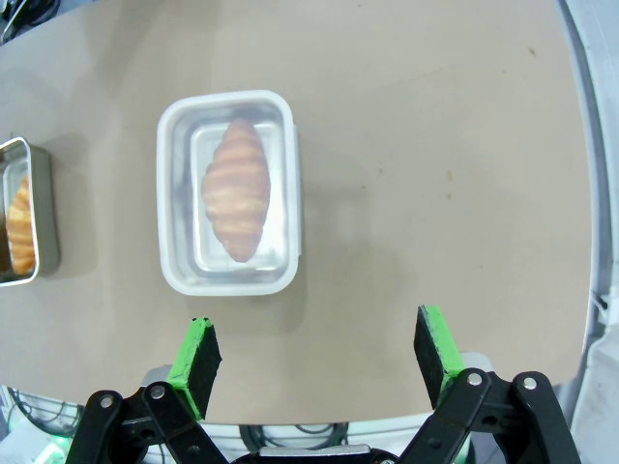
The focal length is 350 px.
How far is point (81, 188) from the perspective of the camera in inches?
14.50

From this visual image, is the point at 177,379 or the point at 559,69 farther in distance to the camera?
the point at 559,69

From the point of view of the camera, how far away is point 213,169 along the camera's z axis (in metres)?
0.330

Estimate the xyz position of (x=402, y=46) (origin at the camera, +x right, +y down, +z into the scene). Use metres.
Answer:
(0.108, -0.223, 0.356)

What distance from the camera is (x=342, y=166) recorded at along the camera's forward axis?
366mm

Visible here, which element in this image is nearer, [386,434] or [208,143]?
[208,143]

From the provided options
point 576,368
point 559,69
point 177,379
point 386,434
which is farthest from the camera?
point 386,434

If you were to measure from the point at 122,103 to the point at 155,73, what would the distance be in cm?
5.4

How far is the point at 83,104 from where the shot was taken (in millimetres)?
361

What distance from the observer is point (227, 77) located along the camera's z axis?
359mm

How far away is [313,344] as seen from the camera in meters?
0.380

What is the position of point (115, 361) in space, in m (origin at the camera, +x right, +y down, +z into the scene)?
(-0.251, 0.158, 0.384)

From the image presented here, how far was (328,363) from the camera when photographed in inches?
15.03

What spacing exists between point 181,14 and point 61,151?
0.233 m

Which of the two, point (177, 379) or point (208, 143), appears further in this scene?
point (208, 143)

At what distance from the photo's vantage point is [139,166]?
0.366 metres

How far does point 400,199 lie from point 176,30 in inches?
13.29

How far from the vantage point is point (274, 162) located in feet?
1.192

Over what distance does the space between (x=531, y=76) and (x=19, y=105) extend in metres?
0.716

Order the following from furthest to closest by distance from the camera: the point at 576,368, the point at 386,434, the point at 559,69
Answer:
the point at 386,434, the point at 576,368, the point at 559,69

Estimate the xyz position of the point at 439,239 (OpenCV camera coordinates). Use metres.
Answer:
(0.143, 0.001, 0.371)

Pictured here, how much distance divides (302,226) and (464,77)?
262 millimetres

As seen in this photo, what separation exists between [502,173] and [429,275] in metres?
0.151
